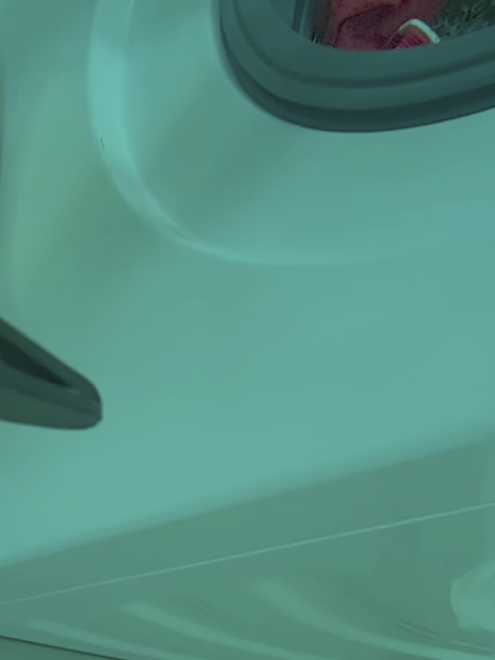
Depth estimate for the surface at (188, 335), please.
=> 0.296 m
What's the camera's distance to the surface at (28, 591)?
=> 0.351 m
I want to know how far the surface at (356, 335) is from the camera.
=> 0.244 m
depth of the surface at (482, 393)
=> 0.205 m
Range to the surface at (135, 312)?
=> 0.328 m
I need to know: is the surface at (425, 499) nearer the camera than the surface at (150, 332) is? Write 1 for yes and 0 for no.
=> 1
